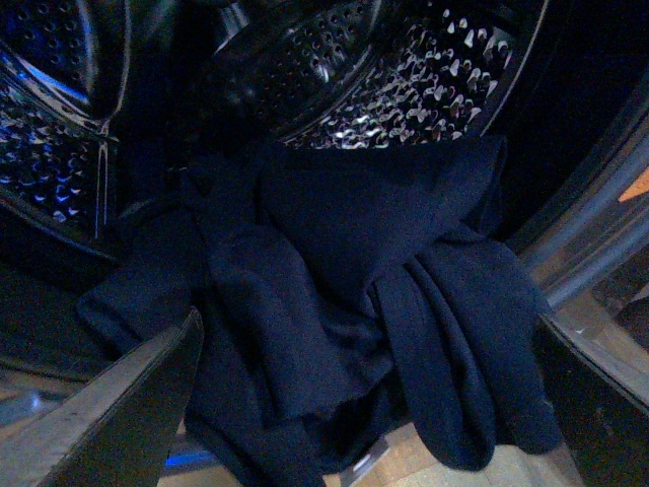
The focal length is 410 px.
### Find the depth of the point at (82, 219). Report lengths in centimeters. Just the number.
39.4

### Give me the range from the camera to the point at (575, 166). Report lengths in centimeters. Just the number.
22.6

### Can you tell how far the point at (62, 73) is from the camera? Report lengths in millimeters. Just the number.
452

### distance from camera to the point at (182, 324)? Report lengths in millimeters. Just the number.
93

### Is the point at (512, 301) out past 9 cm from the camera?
yes

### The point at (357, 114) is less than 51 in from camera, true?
yes

